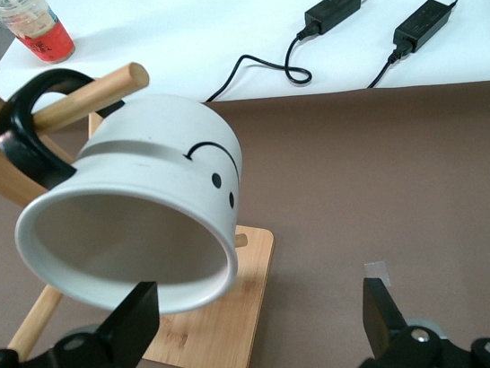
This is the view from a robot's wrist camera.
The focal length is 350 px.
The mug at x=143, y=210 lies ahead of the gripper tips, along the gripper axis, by 1.6 in.
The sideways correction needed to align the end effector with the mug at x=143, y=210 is 2.8 in to the left.
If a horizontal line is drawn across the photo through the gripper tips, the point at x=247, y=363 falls below it.
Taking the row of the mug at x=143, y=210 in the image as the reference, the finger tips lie below it.
